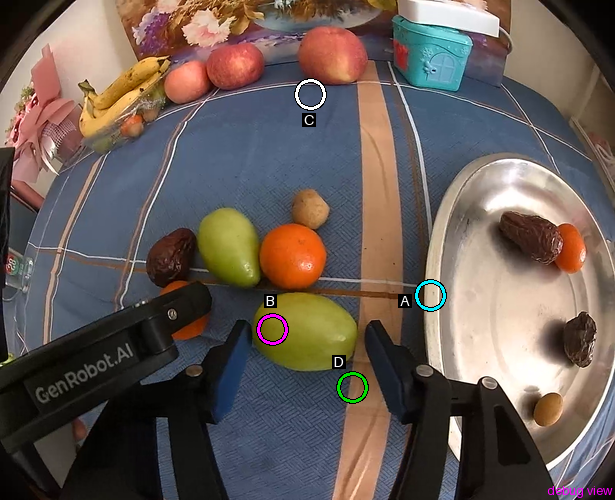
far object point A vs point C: point C
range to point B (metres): 0.10
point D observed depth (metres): 0.12
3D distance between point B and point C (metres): 0.23
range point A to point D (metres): 0.07
